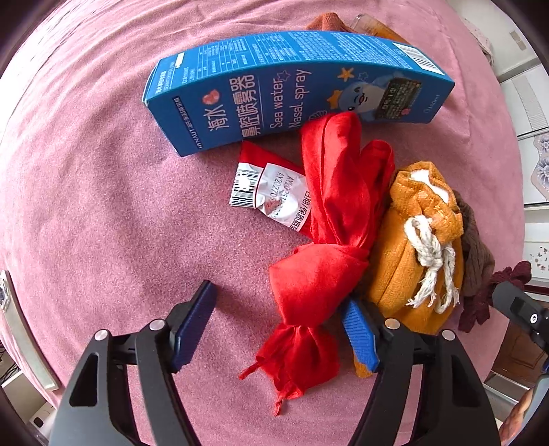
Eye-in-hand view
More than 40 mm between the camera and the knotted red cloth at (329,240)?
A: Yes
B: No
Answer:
A
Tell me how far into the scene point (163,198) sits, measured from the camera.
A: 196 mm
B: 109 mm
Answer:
B
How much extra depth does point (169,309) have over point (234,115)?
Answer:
21 mm
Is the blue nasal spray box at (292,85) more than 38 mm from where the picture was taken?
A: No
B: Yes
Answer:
B
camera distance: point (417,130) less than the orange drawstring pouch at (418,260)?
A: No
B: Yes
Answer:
A
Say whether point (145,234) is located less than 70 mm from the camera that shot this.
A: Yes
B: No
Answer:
B
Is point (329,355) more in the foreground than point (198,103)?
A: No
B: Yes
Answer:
A
